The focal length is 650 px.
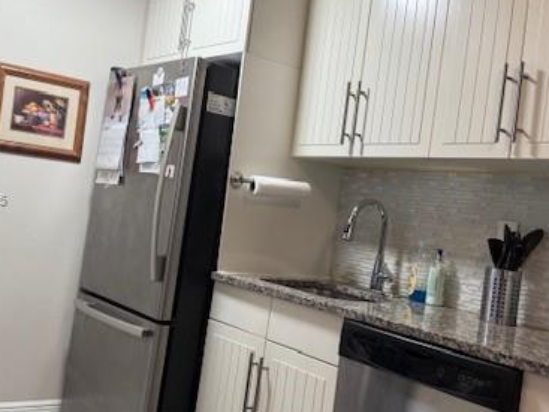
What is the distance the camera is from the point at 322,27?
9.14ft

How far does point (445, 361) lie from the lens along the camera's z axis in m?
1.74

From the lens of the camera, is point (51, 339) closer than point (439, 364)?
No

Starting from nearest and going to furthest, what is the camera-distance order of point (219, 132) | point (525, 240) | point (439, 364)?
point (439, 364) < point (525, 240) < point (219, 132)

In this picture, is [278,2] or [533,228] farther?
[278,2]

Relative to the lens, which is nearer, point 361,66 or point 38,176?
point 361,66

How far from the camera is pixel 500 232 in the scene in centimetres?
241

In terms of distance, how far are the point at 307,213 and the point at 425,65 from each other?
0.94m

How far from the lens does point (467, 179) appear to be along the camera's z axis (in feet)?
8.45

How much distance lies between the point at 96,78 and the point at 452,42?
6.08ft

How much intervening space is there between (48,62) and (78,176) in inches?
22.4

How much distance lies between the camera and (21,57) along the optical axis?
3096mm

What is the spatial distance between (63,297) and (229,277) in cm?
111

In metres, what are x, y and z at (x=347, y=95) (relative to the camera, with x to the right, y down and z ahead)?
(0.29, -0.44, 2.61)

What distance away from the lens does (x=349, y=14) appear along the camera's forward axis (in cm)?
266

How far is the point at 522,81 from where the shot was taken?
2.02 metres

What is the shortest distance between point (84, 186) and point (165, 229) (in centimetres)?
88

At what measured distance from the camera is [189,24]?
308 centimetres

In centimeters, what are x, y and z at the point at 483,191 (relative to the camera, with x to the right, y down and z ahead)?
(80, -6, 251)

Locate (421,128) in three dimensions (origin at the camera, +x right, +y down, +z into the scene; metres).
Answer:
(0.52, -0.28, 2.32)

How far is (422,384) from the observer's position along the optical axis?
179 centimetres

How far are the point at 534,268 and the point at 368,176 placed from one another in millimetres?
894

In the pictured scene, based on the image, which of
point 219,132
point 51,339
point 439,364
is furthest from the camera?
point 51,339
